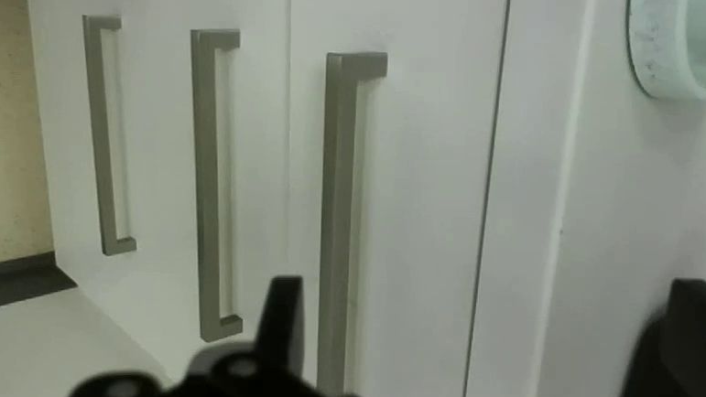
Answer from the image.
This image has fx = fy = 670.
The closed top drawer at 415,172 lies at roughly 35.5 cm from the camera.
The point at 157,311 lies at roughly 71.3 cm from the camera.
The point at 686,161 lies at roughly 36.8 cm from the camera.
